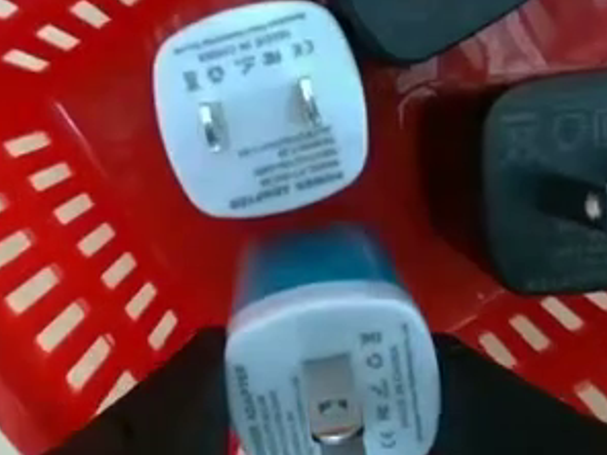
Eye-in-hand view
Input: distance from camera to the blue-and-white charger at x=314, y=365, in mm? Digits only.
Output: 89
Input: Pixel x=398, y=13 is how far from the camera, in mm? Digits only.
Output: 87
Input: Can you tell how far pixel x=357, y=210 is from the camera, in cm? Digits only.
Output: 13.5
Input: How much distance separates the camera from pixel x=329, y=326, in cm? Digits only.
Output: 8.9
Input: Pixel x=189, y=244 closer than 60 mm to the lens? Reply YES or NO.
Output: NO
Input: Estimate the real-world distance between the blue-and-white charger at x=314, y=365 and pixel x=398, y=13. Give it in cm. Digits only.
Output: 4.7
